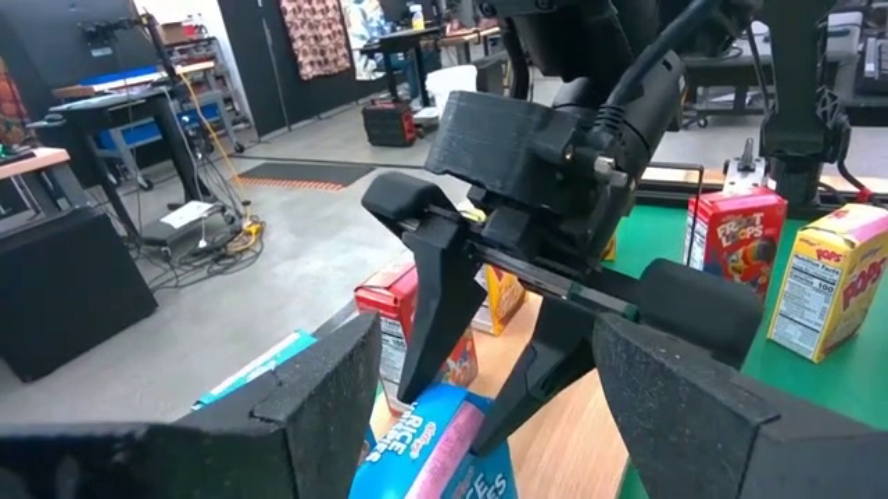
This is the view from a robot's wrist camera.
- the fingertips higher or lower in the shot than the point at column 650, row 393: higher
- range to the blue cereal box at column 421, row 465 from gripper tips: 9.2 cm
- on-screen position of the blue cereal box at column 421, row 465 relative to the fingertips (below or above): below
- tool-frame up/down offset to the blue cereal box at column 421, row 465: down: 8.1 cm
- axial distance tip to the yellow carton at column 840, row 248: 23.3 cm
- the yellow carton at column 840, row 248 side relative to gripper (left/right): right
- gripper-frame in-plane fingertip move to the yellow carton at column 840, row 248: right: 29.6 cm, down: 5.9 cm
